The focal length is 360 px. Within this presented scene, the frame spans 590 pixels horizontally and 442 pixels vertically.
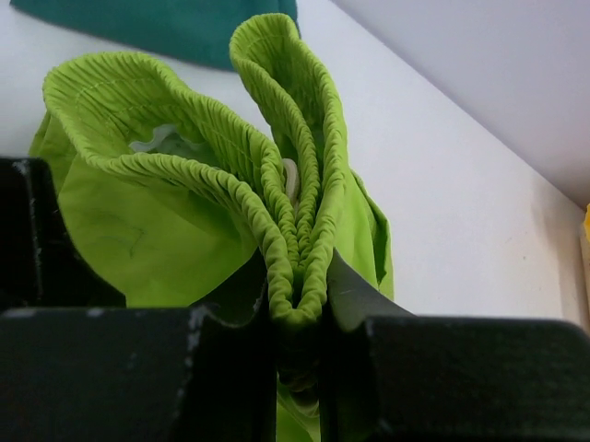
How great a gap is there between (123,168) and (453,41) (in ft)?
1.859

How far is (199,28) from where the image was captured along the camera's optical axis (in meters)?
0.384

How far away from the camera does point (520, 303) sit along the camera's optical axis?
500mm

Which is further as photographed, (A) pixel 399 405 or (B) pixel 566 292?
(B) pixel 566 292

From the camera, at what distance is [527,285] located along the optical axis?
526mm

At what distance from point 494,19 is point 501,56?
0.055 meters

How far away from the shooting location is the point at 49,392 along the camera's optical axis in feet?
0.114

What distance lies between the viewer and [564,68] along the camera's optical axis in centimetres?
52.2

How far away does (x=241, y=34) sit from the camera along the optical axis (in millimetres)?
185

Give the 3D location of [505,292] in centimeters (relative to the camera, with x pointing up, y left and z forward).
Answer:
(-9.8, -29.3, 49.7)

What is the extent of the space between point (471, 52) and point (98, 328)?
65.1 cm

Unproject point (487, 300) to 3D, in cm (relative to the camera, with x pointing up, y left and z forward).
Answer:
(-10.4, -25.4, 47.3)

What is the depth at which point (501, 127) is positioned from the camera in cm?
61.3

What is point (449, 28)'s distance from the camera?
1.767 ft

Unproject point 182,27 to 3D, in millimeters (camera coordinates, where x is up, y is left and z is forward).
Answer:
(205, 118, 374)

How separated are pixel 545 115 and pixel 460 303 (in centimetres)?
36.4

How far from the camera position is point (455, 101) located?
612 mm

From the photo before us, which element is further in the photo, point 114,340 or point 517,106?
point 517,106

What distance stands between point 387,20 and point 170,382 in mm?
643

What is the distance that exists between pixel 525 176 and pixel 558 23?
25.6cm
